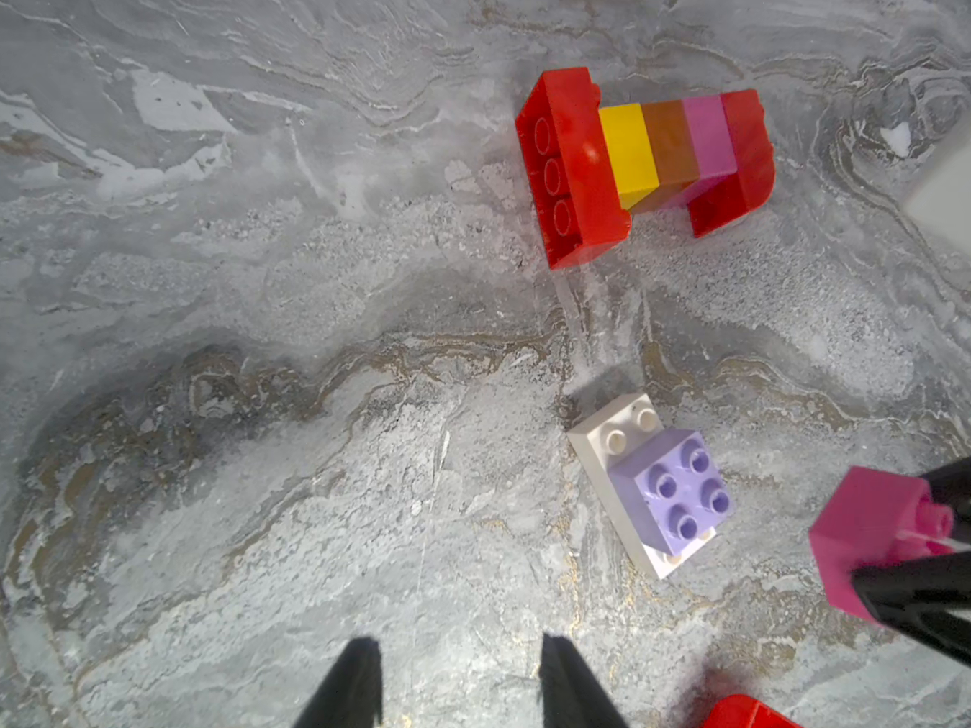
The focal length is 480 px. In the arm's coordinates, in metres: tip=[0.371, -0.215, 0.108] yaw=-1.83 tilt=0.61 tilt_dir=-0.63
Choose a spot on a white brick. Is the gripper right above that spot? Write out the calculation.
White brick: at (612, 433)
Going straight down, the gripper lands at: (403, 556)
Gap right in the picture ≈ 0.079 m
Gap up in the picture ≈ 0.044 m
Picture right, in the arm's axes = (cos(yaw), sin(yaw)) = (cos(-1.83), sin(-1.83)) = (-0.256, -0.967)
Picture up, in the arm's axes = (-sin(yaw), cos(yaw)) = (0.967, -0.256)
Move = gap right · picture right + gap up · picture up = 0.079 · (-0.256, -0.967) + 0.044 · (0.967, -0.256) = (0.022, -0.088) m
Goal = tip + move = (0.371, -0.215) + (0.022, -0.088) = (0.393, -0.303) m
Length of the move = √(0.022² + (-0.088)²) = 0.091 m
Lined up (within 0.02 m)? 0.091 ≥ 0.02, so no
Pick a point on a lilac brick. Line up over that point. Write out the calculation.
Lilac brick: at (676, 493)
Going straight down, the gripper lands at: (403, 556)
Gap right in the picture ≈ 0.095 m
Gap up in the picture ≈ 0.023 m
Picture right, in the arm's axes = (cos(yaw), sin(yaw)) = (cos(-1.83), sin(-1.83)) = (-0.256, -0.967)
Picture up, in the arm's axes = (-sin(yaw), cos(yaw)) = (0.967, -0.256)
Move = gap right · picture right + gap up · picture up = 0.095 · (-0.256, -0.967) + 0.023 · (0.967, -0.256) = (-0.002, -0.098) m
Goal = tip + move = (0.371, -0.215) + (-0.002, -0.098) = (0.369, -0.313) m
Length of the move = √((-0.002)² + (-0.098)²) = 0.098 m
Already lined up (within 0.02 m)? 0.098 ≥ 0.02, so no
